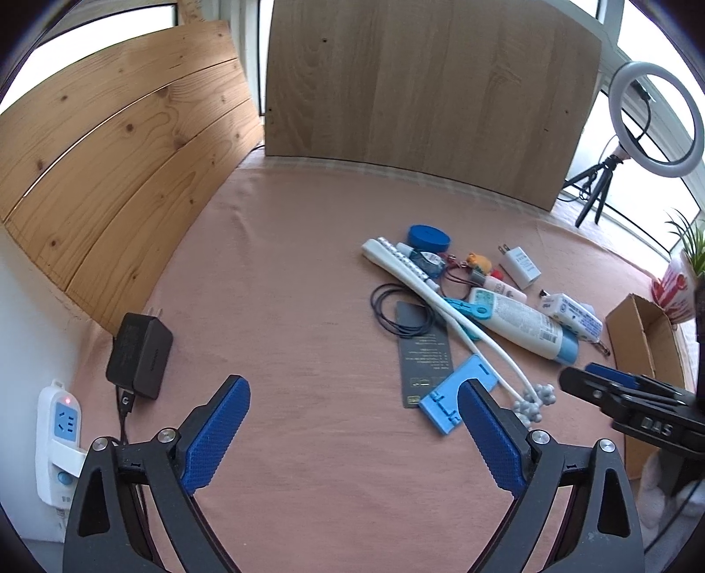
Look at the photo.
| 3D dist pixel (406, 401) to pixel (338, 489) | 8.7 centimetres. |
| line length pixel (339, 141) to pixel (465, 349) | 35.1 centimetres. |
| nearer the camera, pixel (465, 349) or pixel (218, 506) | Pixel (218, 506). |
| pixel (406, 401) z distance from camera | 20.1 centimetres. |
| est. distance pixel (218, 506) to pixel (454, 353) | 23.6 centimetres. |
